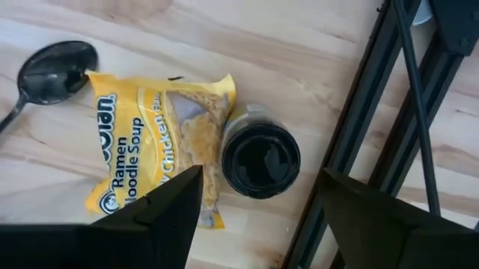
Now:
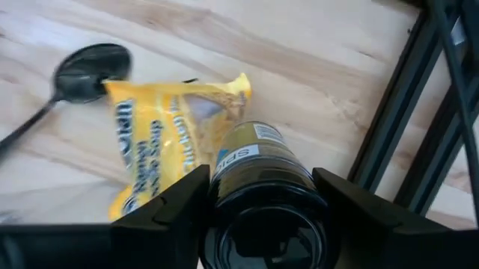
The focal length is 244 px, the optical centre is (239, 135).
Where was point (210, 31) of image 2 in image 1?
[175, 22]
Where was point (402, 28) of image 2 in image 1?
[371, 6]
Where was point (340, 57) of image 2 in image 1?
[309, 41]
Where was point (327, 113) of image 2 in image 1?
[299, 98]
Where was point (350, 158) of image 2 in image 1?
[325, 141]
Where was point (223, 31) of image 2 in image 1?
[188, 21]
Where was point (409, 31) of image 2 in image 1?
[378, 9]
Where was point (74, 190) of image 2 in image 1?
[56, 189]
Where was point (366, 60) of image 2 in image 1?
[336, 42]
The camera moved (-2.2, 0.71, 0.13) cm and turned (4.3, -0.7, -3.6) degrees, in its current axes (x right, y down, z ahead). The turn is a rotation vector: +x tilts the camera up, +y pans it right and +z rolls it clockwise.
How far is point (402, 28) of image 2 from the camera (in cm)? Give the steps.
Same point in image 1: (371, 6)
Lens distortion: small
With the camera's turn undone = (371, 6) rotated by (-4.3, 0.7, 3.6) degrees = (377, 36)
Shift in x = 377 - 402 = -25 px
Pixels from centre = 377 - 239 = 138 px
Depth = (focal length * move right - pixels from centre * move ahead) / shift = (244 * (-2.2) - 138 * 0.13) / (-25) = (-536.8 - 17.94) / (-25) = -554.74 / (-25) = 22.2 cm
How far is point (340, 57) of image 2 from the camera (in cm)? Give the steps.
Same point in image 1: (309, 41)
Lens distortion: small
With the camera's turn undone = (309, 41) rotated by (-4.3, 0.7, 3.6) degrees = (316, 66)
Shift in x = 316 - 340 = -24 px
Pixels from centre = 316 - 239 = 77 px
Depth = (focal length * move right - pixels from centre * move ahead) / shift = (244 * (-2.2) - 77 * 0.13) / (-24) = (-536.8 - 10.01) / (-24) = -546.81 / (-24) = 22.8 cm
